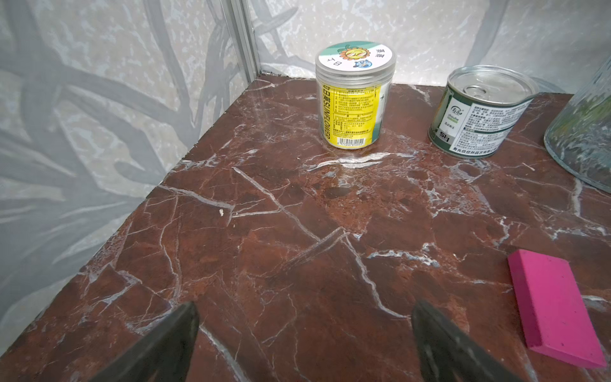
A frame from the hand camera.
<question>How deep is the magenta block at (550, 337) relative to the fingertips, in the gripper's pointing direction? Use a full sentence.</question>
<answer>The forward offset of the magenta block at (550, 337) from the gripper's fingertips along the gripper's pointing direction is 1.3cm.</answer>
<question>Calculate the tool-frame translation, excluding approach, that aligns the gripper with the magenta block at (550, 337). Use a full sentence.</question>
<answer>Aligning the claw with the magenta block at (550, 337) in the tool frame takes 14.6cm right and 4.2cm down.</answer>
